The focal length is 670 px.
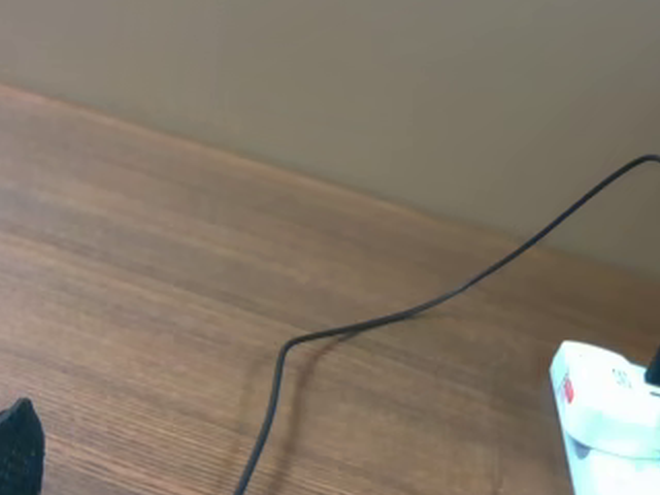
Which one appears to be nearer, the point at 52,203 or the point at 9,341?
the point at 9,341

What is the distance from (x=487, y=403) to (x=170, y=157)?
1.156ft

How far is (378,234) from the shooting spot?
56.6cm

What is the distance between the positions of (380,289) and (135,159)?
247 millimetres

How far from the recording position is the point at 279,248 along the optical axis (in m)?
0.510

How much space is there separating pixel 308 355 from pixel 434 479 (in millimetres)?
106

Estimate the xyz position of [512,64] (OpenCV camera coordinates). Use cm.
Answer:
(15.7, -15.6, 55.6)

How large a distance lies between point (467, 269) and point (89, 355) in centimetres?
30.5

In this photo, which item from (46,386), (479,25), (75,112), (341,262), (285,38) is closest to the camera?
(46,386)

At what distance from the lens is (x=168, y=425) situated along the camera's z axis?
341mm

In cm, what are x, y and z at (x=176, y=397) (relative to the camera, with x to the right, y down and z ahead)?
(-7.9, 7.7, 35.9)

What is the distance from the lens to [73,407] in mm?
338

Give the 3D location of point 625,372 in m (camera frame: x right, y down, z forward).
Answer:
(0.162, 0.068, 0.363)

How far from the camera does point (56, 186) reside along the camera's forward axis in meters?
0.514

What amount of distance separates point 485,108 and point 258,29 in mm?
214

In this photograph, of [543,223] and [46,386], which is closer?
[46,386]

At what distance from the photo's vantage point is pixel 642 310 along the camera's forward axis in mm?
555

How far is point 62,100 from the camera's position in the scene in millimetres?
662

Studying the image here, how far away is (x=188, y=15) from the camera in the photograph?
596 mm

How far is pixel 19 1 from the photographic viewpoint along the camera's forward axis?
625 mm

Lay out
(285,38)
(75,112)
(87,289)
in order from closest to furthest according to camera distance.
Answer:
(87,289) < (285,38) < (75,112)

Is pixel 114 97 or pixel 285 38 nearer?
pixel 285 38

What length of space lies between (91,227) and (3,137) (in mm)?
158
